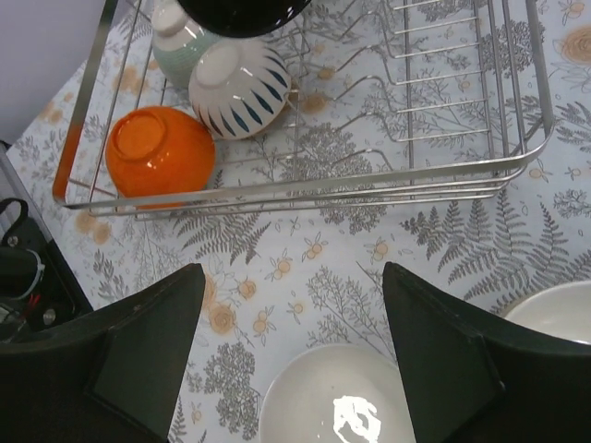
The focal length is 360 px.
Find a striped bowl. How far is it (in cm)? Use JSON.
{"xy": [241, 80], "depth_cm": 34.2}
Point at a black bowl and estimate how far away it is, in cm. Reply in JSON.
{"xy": [235, 18], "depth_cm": 21.6}
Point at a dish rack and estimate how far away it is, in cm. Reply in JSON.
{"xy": [411, 108], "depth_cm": 35.3}
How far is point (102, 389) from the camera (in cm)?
7.3
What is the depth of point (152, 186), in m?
0.35
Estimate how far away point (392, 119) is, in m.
0.36
